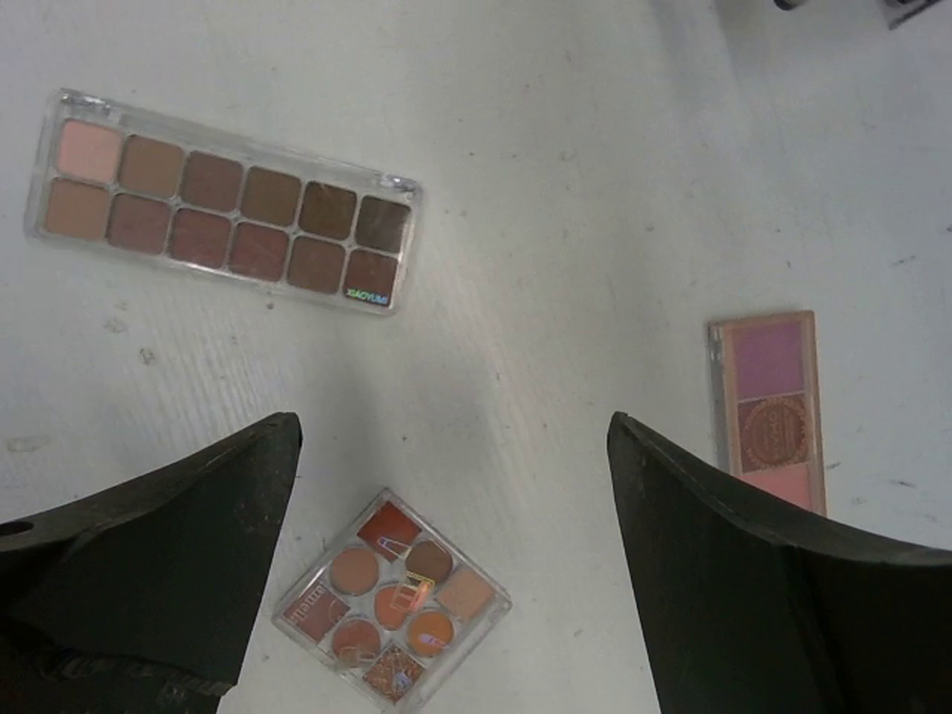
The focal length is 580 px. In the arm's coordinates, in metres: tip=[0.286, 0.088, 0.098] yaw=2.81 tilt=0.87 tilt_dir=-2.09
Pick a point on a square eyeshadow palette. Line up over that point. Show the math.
Square eyeshadow palette: at (393, 598)
Spot straight below the gripper: (416, 398)
Offset right in the image ≈ -0.009 m
Offset up in the image ≈ -0.081 m
Image right, in the arm's axes = (cos(yaw), sin(yaw)) = (cos(2.81), sin(2.81)) = (-0.946, 0.326)
Image up, in the arm's axes = (-sin(yaw), cos(yaw)) = (-0.326, -0.946)
Move = offset right × image right + offset up × image up = -0.009 × (-0.946, 0.326) + (-0.081) × (-0.326, -0.946) = (0.035, 0.074) m
Goal = tip + move = (0.286, 0.088) + (0.035, 0.074) = (0.321, 0.162) m
Distance to move = √(0.035² + 0.074²) = 0.082 m
Lined up before the move (within 0.02 m)? 0.082 ≥ 0.02, so no
